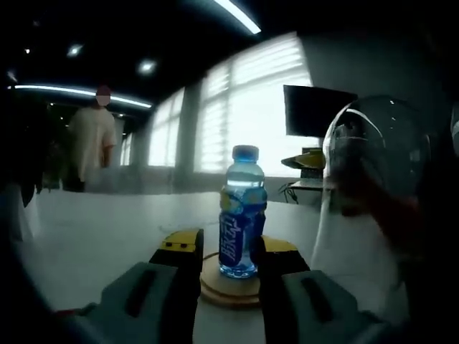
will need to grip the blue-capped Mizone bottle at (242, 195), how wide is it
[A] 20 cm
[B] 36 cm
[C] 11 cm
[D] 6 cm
[D] 6 cm
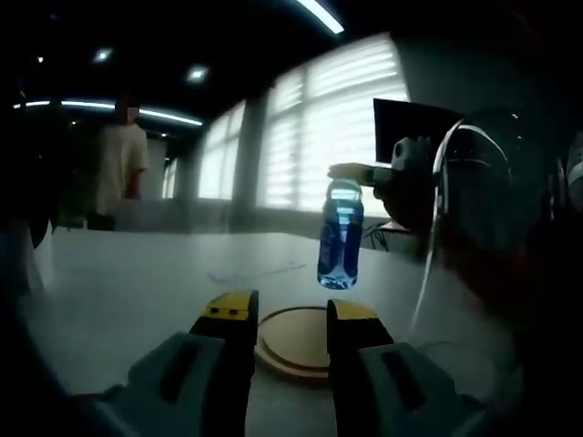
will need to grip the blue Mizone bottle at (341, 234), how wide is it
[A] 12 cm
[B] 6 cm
[B] 6 cm
